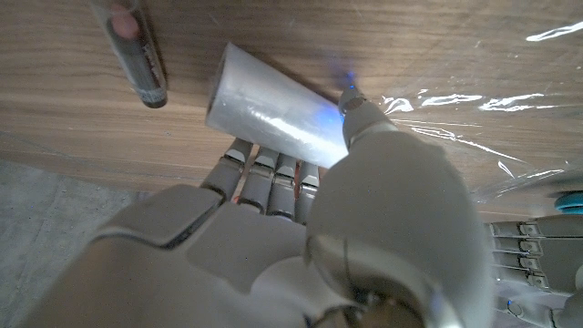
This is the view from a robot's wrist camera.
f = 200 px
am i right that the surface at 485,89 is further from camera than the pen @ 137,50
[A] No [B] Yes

B

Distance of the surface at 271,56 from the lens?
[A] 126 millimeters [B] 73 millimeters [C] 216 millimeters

A

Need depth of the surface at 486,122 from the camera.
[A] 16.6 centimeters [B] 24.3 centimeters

A

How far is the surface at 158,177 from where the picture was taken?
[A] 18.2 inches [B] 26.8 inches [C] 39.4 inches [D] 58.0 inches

A

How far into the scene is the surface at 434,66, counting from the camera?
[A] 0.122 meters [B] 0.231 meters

A

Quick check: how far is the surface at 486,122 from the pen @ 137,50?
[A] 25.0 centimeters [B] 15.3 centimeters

A

